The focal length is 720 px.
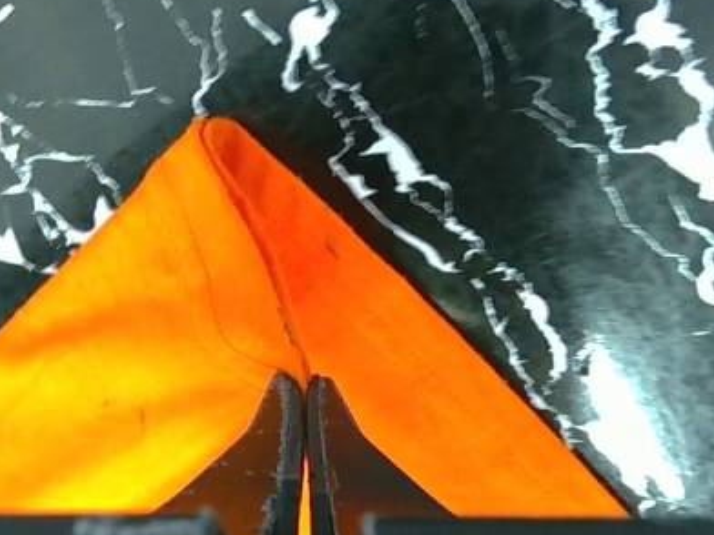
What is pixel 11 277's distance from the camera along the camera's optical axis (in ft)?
0.712

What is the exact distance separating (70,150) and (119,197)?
1.9cm

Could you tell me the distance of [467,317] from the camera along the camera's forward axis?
19.6cm

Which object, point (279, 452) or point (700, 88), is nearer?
point (279, 452)

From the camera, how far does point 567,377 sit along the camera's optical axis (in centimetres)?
19.6

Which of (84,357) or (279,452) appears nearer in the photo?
(279,452)

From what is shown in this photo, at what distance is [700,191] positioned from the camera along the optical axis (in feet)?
0.582

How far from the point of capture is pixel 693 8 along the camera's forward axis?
6.58 inches

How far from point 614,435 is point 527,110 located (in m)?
0.092

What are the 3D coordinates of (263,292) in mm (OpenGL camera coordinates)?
(-26, -7, -193)

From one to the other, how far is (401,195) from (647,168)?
2.36 inches

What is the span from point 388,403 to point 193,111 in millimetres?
95

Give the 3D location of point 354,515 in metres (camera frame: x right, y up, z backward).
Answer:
(0.000, -0.028, -0.078)

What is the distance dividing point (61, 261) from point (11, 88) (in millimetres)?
52

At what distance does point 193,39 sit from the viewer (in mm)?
187

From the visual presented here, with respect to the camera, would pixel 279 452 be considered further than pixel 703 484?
No

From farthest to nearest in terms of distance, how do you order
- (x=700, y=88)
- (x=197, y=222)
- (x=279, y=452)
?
(x=197, y=222) > (x=700, y=88) > (x=279, y=452)

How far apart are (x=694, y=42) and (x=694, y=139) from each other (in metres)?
0.022

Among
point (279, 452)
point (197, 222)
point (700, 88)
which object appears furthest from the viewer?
point (197, 222)

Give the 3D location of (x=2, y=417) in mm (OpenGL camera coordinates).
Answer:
(-117, -50, -226)

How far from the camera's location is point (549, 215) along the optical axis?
0.606ft

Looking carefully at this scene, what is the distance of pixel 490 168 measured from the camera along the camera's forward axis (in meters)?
0.184

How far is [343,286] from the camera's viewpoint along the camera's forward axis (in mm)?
193
